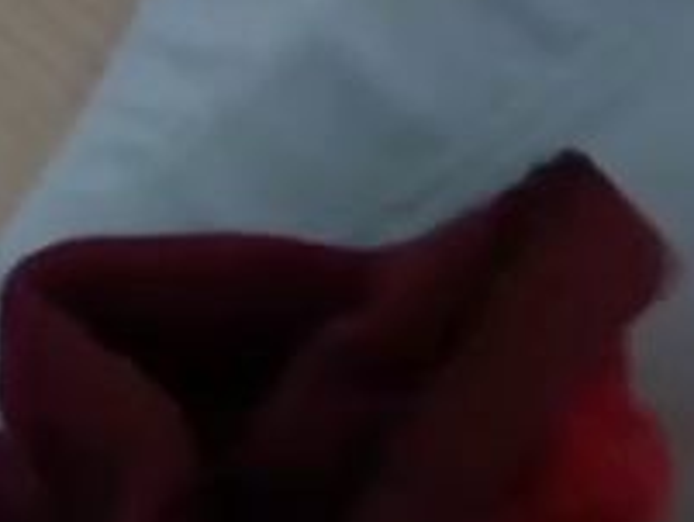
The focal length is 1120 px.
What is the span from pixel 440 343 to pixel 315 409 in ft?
0.04

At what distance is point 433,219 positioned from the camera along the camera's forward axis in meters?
0.13

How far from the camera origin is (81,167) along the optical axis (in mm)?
130

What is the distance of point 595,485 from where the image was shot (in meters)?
0.11

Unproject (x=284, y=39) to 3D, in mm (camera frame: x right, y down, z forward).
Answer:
(-8, -25, 134)

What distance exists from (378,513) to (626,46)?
0.228ft

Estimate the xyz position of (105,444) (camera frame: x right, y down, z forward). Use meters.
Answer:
(-0.022, 0.016, 0.099)

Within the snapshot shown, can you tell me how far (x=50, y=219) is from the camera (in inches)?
5.08

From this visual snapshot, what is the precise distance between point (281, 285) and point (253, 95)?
0.03m

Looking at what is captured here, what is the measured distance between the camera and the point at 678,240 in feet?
0.46

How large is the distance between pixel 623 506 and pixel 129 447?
0.158 ft

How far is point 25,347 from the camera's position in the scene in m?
0.11

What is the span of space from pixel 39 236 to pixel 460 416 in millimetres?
57

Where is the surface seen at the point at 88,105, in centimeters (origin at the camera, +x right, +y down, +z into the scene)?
(-3.1, -1.8, 13.2)

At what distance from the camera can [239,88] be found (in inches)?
5.25

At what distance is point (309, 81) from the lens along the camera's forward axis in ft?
0.44

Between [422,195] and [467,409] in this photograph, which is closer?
[467,409]

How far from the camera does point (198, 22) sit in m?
0.13

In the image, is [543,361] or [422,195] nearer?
[543,361]

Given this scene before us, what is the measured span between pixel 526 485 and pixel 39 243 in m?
0.06
